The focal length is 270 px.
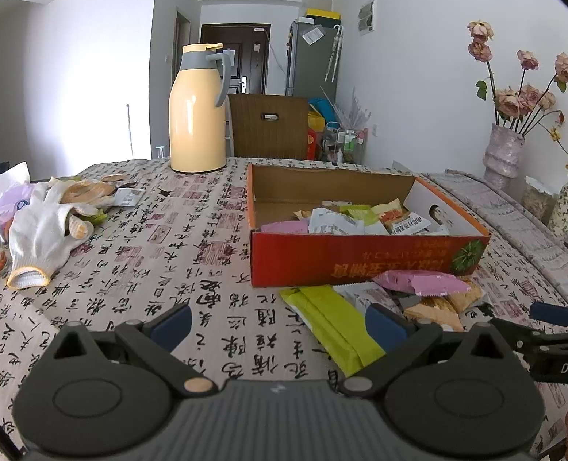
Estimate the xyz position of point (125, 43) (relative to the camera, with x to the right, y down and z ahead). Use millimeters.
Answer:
(-1569, -1894, 1903)

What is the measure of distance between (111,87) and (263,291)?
9.749 feet

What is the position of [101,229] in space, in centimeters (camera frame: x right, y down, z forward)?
(-29.1, -0.3, 36.7)

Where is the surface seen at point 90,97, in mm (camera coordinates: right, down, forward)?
(-2042, -1444, 2104)

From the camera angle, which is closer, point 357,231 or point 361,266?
point 361,266

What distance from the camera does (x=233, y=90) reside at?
4318mm

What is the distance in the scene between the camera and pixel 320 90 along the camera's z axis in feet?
9.391

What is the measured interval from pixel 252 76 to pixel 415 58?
3.649 metres

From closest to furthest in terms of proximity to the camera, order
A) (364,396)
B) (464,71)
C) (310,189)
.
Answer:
(364,396), (310,189), (464,71)

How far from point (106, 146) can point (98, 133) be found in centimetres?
18.3

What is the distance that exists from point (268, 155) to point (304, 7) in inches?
141.95

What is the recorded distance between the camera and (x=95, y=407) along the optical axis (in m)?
0.040

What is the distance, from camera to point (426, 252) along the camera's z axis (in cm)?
29.3

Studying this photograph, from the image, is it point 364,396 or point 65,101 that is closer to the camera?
point 364,396

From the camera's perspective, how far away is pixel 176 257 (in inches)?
12.81

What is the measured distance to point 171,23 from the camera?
7.760 ft

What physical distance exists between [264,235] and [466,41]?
1.338m

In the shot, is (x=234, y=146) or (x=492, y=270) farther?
(x=234, y=146)

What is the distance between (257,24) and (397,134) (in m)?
3.752

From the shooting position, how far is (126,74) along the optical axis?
2087 mm

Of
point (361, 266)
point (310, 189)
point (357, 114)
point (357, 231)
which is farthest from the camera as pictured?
point (357, 114)

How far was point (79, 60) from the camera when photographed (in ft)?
6.071

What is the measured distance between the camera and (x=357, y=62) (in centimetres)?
217.4
